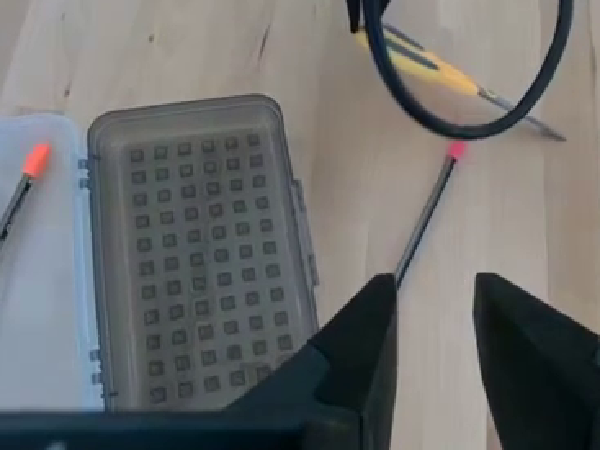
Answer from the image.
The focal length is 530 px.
Is the dark pencil near (422, 225) less than 630 mm from the gripper's fingertips?
A. No
B. Yes
=> B.
